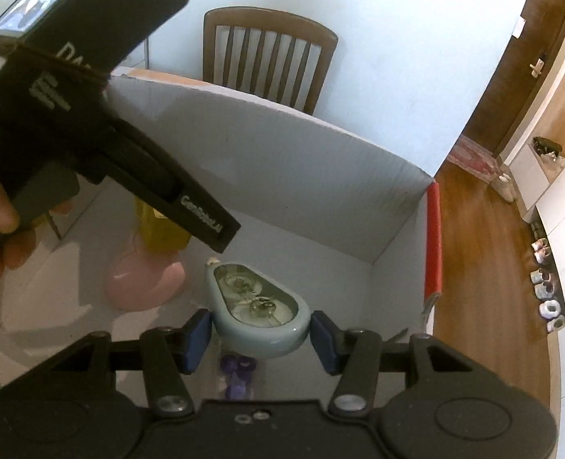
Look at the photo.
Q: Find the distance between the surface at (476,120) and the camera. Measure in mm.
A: About 2175 mm
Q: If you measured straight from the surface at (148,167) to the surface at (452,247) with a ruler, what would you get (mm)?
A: About 1690 mm
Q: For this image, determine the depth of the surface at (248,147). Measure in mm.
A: About 235 mm
